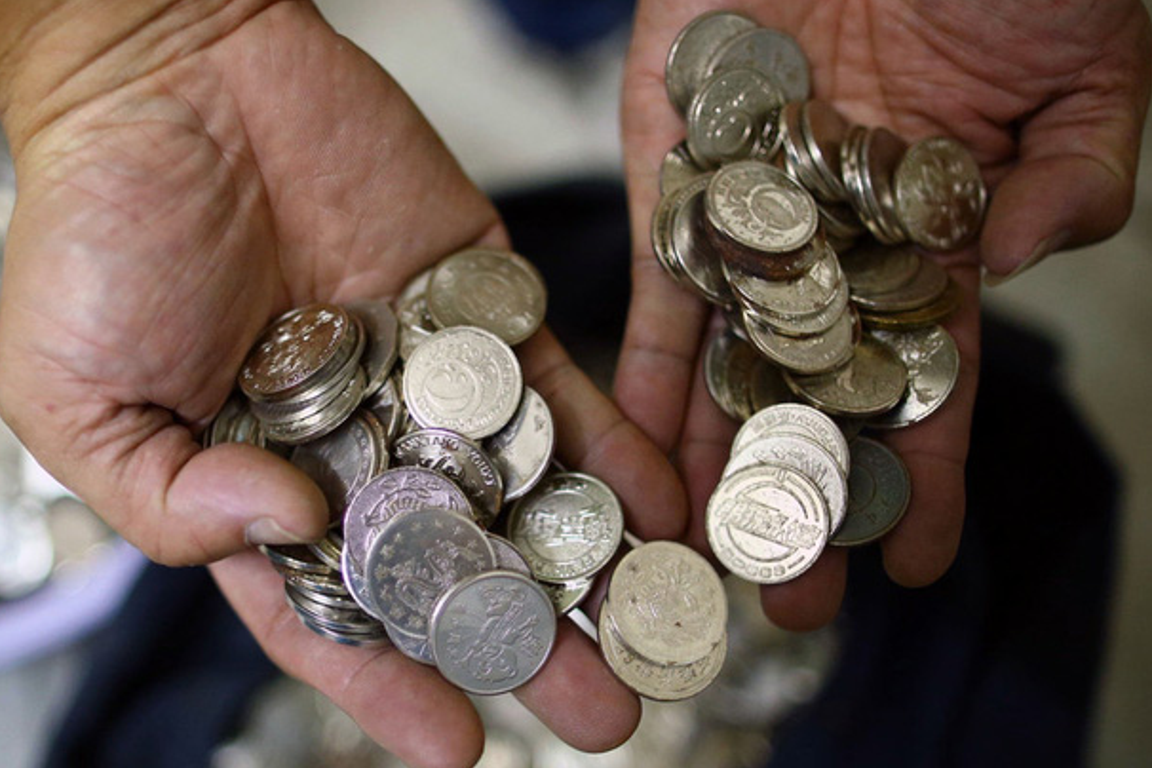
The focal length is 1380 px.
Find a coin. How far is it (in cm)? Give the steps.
Position in the image: (421, 565)
Edge pixels: (375, 605), (470, 521)
Apparent size = sqrt((470 - 375)^2 + (605 - 521)^2) = 127 px
Real size: about 2.5 cm
Distance = focal length * real size / apparent size = 1380 * 2.5 / 127 = 27.2 cm
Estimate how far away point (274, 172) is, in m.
0.305
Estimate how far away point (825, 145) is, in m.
0.305
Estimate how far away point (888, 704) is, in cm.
39.7
